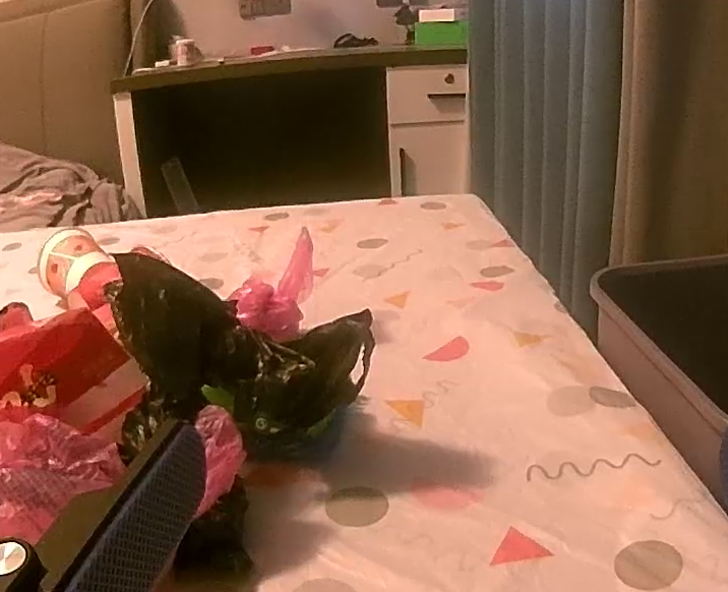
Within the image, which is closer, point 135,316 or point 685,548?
point 685,548

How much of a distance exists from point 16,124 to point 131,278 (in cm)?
179.8

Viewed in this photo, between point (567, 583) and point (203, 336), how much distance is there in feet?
0.71

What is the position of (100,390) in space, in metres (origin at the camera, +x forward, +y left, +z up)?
(0.300, 0.136, -0.049)

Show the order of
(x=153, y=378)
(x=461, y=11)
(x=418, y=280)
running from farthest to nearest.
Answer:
1. (x=461, y=11)
2. (x=418, y=280)
3. (x=153, y=378)

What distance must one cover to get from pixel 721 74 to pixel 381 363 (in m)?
0.42

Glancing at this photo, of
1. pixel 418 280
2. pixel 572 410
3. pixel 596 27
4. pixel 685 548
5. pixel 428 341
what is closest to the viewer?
pixel 685 548

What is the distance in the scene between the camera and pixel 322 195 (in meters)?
1.75

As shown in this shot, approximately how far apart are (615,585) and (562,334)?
9.27 inches

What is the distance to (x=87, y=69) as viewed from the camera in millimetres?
1709

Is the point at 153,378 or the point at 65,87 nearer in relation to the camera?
the point at 153,378

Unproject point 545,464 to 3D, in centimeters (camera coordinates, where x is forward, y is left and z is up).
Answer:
(32.3, -9.6, -9.2)

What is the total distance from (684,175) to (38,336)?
573 millimetres

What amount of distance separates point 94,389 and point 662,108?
54.2cm

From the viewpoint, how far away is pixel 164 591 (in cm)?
26.0

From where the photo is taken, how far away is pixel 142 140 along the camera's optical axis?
158.7 cm

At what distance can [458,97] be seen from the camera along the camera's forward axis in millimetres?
1502

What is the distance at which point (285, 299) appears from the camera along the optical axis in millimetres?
450

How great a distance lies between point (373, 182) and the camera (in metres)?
1.66

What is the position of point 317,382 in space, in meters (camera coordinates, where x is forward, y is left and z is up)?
(0.318, 0.024, -0.044)

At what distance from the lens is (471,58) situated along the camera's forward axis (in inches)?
55.69

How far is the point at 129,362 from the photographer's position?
0.994 feet
